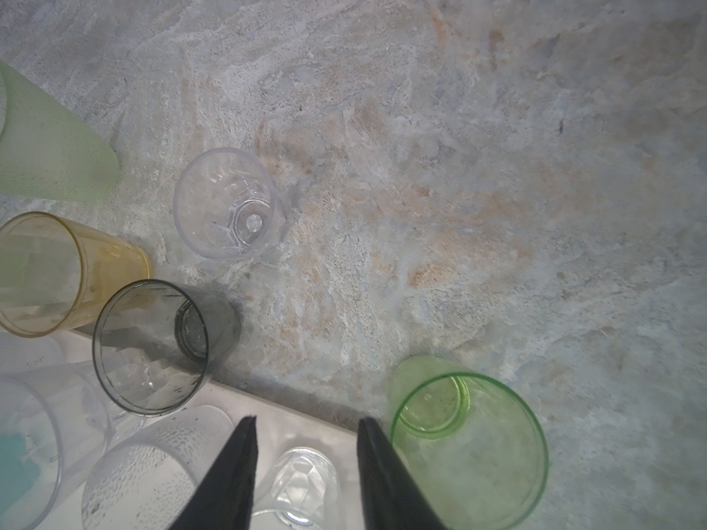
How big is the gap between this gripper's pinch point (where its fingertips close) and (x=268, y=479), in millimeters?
179

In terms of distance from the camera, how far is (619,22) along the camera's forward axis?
0.252 meters

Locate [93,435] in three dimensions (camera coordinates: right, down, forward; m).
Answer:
(-0.158, 0.097, 0.159)

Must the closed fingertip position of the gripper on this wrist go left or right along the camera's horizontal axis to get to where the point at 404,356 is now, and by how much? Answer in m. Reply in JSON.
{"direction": "right", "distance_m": 0.052}

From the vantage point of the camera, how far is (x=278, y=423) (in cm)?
22.9

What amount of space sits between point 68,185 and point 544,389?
15.02 inches

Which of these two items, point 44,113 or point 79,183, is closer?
point 44,113

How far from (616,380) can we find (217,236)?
311 mm

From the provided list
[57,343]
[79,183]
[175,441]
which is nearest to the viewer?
[175,441]

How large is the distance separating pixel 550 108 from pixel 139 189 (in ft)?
1.111

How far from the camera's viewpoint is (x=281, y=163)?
0.798 feet

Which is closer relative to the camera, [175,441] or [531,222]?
[175,441]

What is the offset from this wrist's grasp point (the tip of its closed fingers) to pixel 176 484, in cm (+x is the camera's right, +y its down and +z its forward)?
(-8.0, 6.1, 5.6)

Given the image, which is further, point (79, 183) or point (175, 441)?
point (79, 183)

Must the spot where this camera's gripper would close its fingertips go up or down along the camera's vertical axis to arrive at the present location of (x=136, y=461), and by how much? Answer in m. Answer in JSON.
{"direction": "down", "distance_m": 0.052}

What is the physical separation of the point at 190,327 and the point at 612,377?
31.5cm

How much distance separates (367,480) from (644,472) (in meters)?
0.256

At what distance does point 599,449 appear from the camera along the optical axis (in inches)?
9.34

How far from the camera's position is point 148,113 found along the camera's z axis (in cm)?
24.4

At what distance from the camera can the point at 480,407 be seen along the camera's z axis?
0.237 meters

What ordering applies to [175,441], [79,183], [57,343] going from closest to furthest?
[175,441], [79,183], [57,343]

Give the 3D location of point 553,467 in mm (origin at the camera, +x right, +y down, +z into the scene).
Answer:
(138, 134, 236)

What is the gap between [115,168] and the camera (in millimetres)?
240

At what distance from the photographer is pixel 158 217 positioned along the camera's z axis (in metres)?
0.240

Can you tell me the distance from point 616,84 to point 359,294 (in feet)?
0.773

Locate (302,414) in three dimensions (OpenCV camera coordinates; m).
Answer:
(-0.040, 0.106, 0.223)

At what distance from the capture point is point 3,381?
5.49 inches
